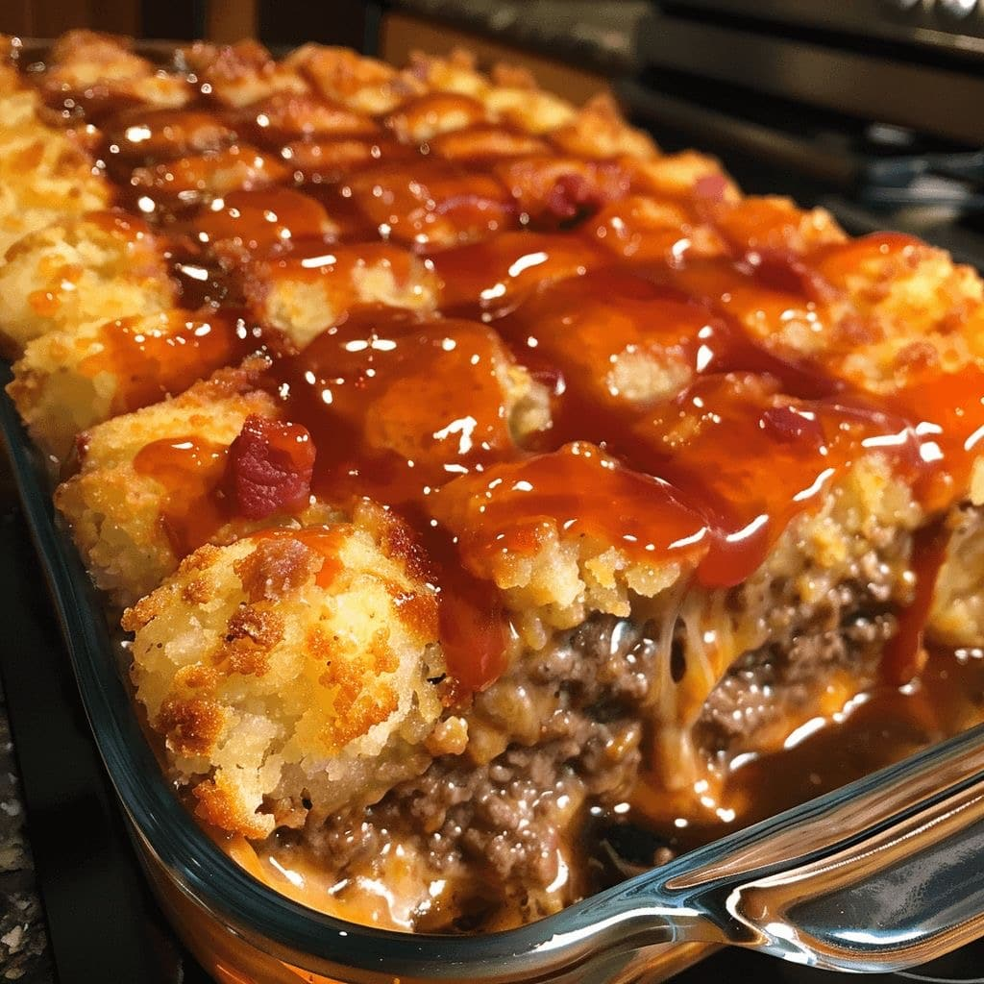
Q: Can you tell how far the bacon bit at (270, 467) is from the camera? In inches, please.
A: 9 inches.
